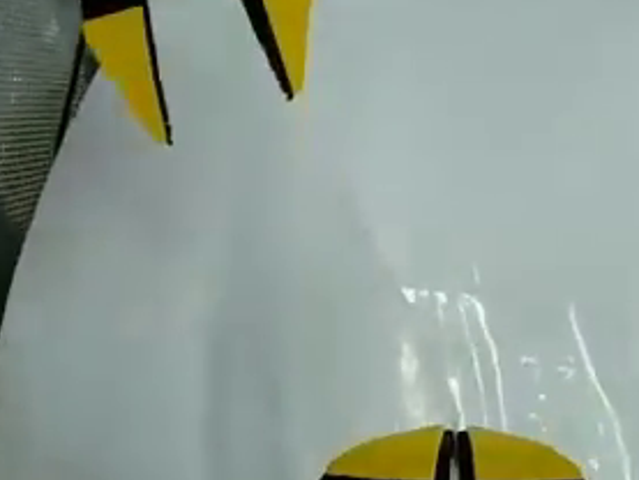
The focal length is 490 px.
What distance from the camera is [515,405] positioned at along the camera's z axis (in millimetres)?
219

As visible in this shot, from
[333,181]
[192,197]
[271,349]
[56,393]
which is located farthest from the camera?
[333,181]

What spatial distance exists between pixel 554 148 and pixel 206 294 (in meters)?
0.284

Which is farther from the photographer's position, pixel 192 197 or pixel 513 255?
pixel 513 255

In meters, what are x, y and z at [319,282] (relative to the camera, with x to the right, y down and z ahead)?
(0.000, 0.020, 0.231)

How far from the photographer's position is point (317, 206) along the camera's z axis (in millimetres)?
254

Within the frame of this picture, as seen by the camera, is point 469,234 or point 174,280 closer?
point 174,280

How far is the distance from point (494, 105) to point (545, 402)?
0.234 m

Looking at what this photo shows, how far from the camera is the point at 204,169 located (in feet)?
0.809

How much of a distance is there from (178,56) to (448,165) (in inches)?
7.39

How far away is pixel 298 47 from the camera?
0.529ft

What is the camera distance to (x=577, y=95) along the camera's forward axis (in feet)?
1.335

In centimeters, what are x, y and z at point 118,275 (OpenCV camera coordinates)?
(-9.1, 1.7, 20.5)

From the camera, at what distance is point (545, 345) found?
24.2cm

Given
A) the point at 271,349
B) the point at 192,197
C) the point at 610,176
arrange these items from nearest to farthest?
the point at 271,349 → the point at 192,197 → the point at 610,176

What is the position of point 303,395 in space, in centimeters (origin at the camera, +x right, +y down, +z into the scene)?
(-0.9, 6.5, 19.9)

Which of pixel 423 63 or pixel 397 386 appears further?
pixel 423 63

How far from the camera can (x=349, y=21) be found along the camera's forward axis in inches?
14.12

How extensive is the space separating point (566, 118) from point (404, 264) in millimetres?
241

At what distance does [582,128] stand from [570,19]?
25.0 cm

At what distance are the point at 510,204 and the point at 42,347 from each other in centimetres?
27.6

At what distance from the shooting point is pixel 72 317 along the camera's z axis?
0.188 meters

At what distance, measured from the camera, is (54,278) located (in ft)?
0.637
